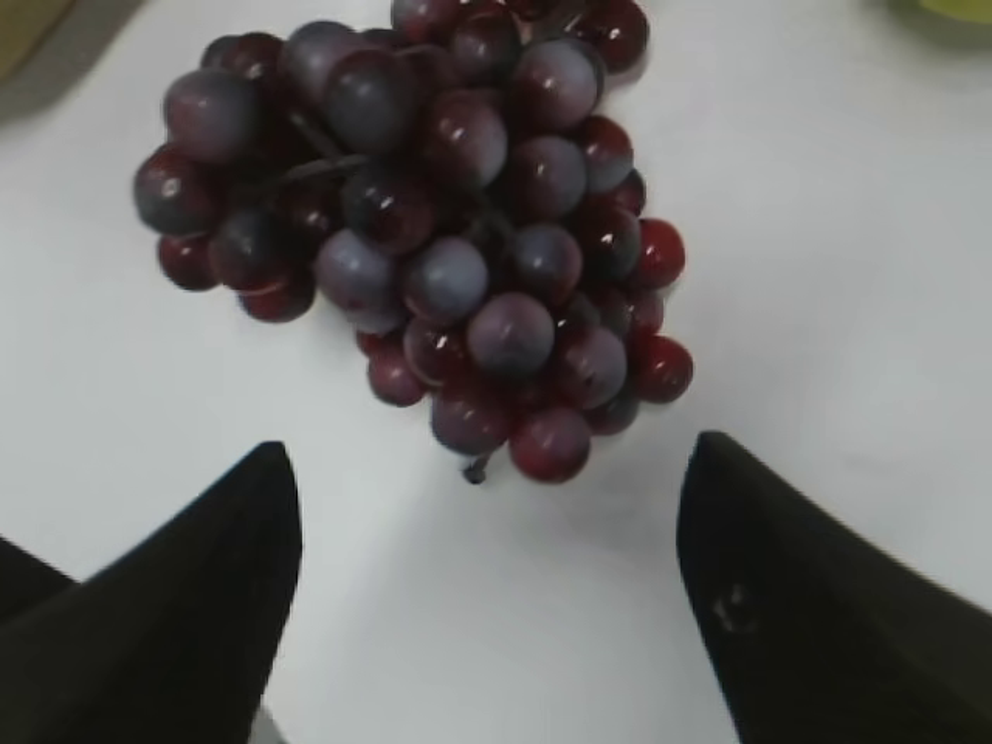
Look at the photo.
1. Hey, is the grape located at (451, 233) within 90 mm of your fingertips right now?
Yes.
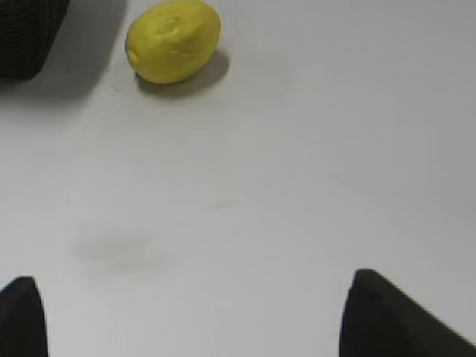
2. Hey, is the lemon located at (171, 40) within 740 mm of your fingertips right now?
Yes.
